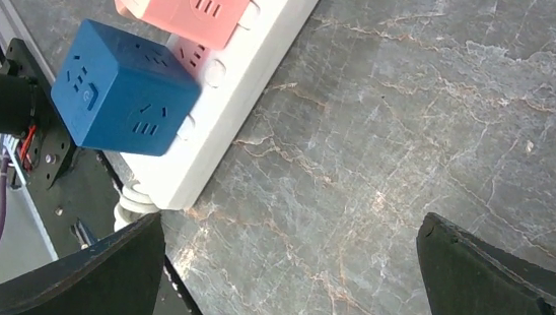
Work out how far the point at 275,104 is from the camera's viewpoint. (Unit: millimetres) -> It's about 290mm away.
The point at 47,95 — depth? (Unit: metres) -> I'd say 0.468m.
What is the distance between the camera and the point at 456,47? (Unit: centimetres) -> 22.0cm or so.
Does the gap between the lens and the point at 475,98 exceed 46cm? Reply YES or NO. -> NO
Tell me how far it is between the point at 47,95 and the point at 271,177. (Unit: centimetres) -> About 30.7cm apart.
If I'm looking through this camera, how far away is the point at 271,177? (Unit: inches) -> 11.3in.
